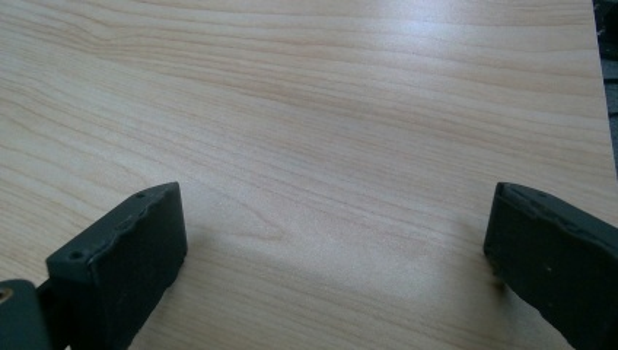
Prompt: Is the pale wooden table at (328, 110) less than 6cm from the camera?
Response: no

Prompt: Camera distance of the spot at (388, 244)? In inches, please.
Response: 3.9in

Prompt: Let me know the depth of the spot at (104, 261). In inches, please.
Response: 2.2in

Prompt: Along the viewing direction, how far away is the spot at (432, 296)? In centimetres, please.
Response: 9.2cm

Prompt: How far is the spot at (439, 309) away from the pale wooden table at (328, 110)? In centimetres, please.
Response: 7.7cm

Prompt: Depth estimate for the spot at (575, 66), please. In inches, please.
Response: 5.2in

